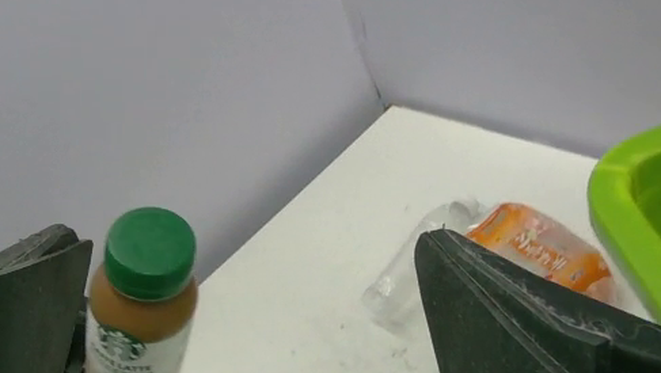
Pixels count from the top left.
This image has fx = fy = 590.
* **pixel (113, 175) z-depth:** 809 mm
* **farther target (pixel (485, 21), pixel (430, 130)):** pixel (430, 130)
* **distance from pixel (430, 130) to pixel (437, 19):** 200 mm
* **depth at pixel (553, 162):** 853 mm
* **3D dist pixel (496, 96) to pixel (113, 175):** 568 mm
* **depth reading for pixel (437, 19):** 865 mm
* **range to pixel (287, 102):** 978 mm
